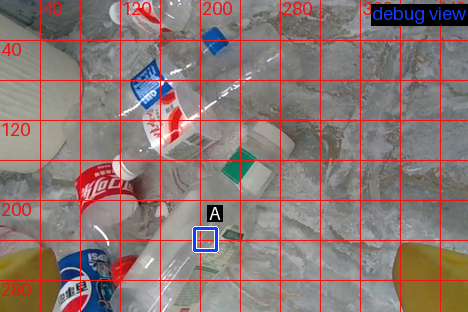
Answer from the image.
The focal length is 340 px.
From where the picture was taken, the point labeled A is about 26.5 centimetres away.
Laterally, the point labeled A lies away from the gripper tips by 1.5 centimetres to the left.
